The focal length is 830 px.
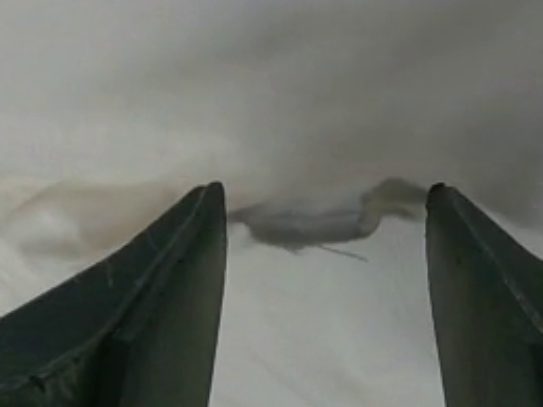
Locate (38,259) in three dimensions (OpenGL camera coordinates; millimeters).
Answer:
(-58, -13, -214)

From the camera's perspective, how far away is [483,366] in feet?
0.319

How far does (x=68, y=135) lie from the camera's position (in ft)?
0.611

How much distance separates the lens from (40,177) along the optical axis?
19.7 cm

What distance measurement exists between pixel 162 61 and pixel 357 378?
96mm

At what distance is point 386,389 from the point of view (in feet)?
0.699

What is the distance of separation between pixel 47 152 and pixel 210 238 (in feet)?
0.236

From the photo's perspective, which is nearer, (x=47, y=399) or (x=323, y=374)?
(x=47, y=399)

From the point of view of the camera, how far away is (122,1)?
0.524 feet

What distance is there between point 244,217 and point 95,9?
56mm

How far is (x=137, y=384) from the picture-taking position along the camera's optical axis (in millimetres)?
88

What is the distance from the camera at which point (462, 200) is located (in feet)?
0.439

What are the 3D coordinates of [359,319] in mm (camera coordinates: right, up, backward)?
(21, -27, -196)

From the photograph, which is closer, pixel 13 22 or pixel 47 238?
pixel 13 22

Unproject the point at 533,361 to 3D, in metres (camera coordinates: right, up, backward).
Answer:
(0.024, -0.014, -0.075)

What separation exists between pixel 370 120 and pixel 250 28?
0.098 ft

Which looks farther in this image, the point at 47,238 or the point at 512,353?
the point at 47,238

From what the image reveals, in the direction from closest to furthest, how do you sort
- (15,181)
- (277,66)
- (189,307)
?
(189,307)
(277,66)
(15,181)

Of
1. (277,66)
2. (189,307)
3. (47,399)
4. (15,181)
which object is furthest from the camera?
(15,181)

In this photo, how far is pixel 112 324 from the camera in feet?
0.289

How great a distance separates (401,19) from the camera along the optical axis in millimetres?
146

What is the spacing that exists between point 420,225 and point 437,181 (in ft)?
0.040

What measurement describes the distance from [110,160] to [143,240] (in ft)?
0.236
